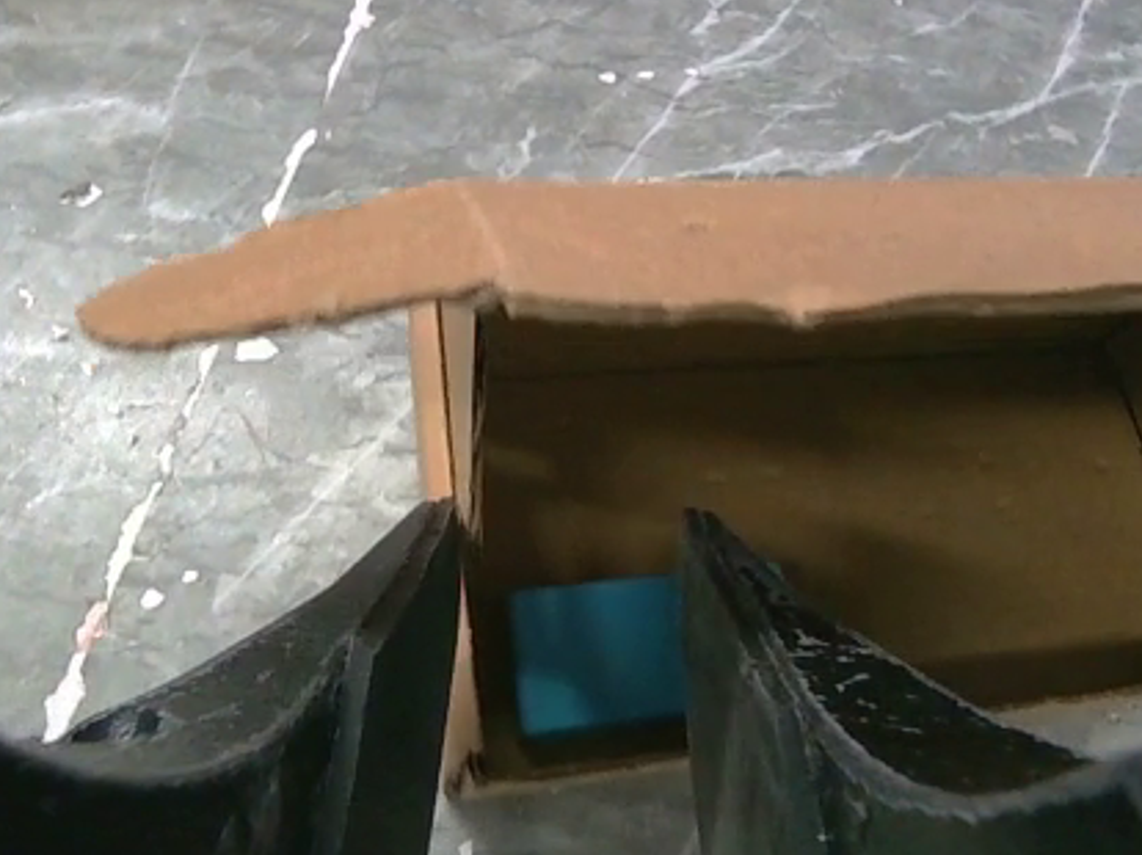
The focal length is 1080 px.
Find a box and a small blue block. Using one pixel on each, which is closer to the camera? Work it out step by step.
Box: pixel (1027, 423), depth: about 25.8 cm
Small blue block: pixel (597, 644), depth: about 19.0 cm
Depths: 19.0 < 25.8
Closer to the camera: small blue block
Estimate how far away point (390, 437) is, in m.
0.242
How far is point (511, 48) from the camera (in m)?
0.293
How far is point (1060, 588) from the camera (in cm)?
24.9
